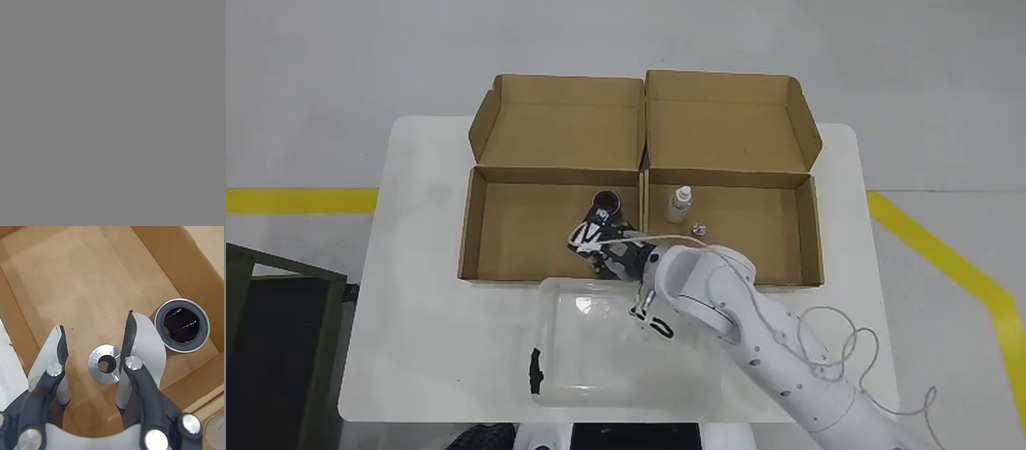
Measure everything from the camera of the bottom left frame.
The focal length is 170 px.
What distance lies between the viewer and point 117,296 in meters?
0.23

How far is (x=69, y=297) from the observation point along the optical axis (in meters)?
0.23

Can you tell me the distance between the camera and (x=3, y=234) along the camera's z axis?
0.747 feet

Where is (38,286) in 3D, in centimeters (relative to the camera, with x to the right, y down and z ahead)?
(-10.4, -7.3, 22.4)

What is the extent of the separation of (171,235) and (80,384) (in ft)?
0.69

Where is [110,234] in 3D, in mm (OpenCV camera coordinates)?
(-3, -156, 241)

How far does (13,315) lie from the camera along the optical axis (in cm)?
18.4

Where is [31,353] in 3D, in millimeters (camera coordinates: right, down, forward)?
(-91, 17, 182)

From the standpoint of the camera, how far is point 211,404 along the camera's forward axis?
0.490 feet

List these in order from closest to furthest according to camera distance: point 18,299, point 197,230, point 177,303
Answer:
point 177,303
point 197,230
point 18,299

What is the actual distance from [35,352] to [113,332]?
9.8 cm

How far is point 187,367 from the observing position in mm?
219

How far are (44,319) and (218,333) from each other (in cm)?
22.1

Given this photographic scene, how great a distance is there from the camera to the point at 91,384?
0.21m

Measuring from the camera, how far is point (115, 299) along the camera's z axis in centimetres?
22.8

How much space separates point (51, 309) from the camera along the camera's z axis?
22.1 centimetres

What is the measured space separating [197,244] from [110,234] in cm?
12.9

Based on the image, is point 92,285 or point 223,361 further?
point 92,285

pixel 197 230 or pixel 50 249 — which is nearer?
pixel 197 230

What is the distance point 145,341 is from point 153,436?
0.05 m

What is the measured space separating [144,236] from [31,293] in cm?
17.9

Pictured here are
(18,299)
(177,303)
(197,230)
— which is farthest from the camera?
(18,299)

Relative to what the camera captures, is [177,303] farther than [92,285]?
No
